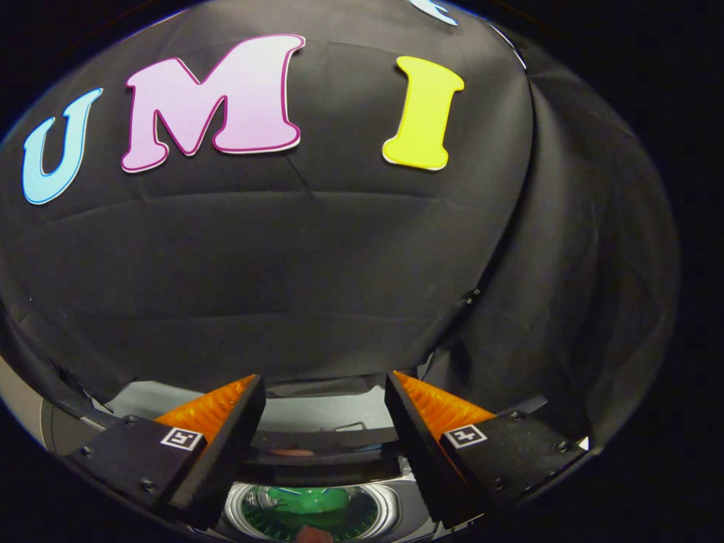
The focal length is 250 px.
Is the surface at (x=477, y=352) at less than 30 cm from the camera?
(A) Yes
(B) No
(B)
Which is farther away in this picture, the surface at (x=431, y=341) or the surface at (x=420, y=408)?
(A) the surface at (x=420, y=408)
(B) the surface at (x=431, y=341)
(B)
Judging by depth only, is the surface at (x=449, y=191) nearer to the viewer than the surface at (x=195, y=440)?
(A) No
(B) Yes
(A)
